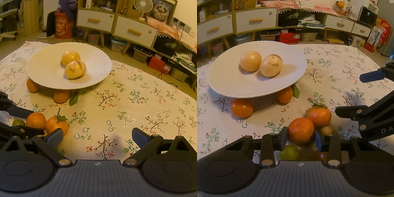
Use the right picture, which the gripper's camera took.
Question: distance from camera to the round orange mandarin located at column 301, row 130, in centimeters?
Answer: 13.5

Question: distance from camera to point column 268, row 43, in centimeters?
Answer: 27.5

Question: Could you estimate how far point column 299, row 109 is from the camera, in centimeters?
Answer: 19.5

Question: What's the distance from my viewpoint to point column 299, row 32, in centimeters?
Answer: 102.5

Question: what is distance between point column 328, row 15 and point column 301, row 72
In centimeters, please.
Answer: 117.2

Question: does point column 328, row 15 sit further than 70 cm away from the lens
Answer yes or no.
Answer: yes

